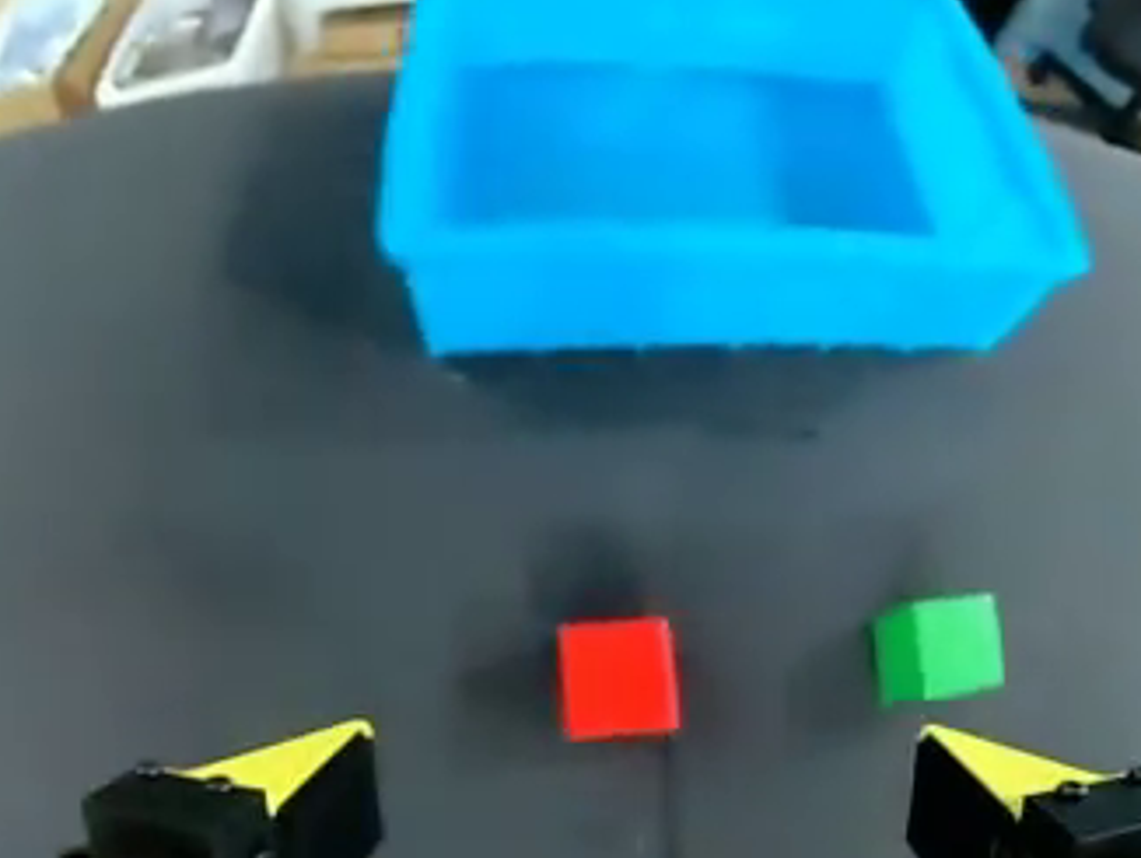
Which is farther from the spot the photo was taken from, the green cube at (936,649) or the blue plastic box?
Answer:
The blue plastic box.
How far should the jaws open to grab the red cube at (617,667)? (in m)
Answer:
0.030 metres.
